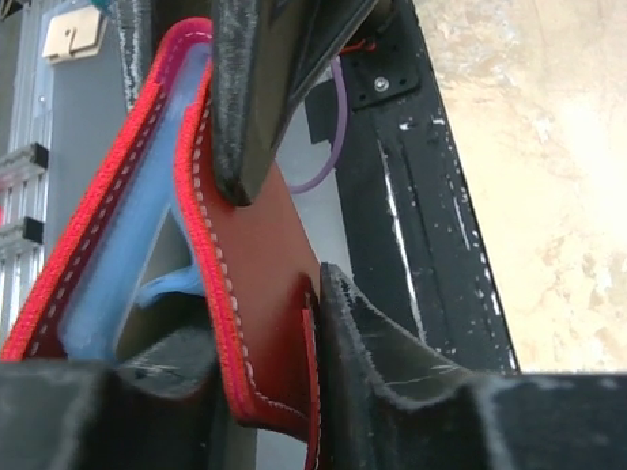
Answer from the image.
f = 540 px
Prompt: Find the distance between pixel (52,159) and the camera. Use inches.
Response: Roughly 27.6 in from the viewpoint.

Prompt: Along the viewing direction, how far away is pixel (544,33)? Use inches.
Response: Looks like 18.0 in.

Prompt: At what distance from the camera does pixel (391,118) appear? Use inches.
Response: About 19.6 in from the camera.

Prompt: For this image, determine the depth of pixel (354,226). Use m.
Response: Roughly 0.480 m.

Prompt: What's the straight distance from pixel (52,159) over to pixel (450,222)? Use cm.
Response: Somewhere around 53.6 cm.

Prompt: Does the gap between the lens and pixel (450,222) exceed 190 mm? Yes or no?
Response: yes

